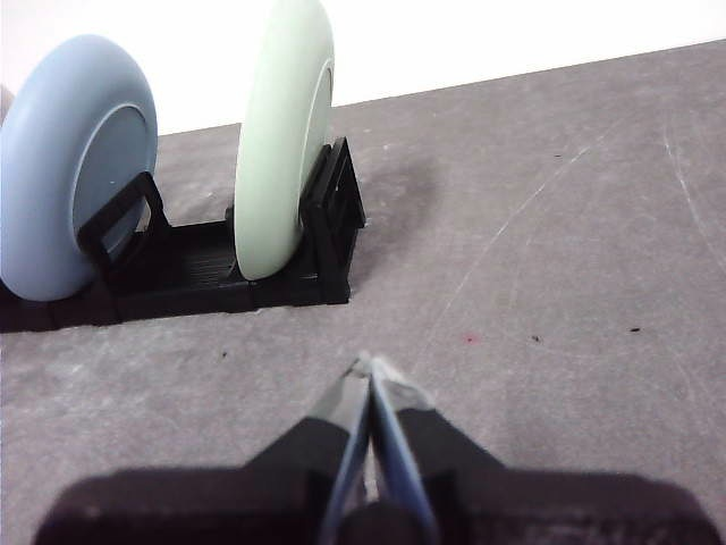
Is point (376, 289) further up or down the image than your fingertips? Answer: up
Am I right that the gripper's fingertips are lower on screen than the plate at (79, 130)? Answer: yes
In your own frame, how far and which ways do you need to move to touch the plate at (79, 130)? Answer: 18.0 cm to the left, 3.9 cm up, 21.4 cm forward
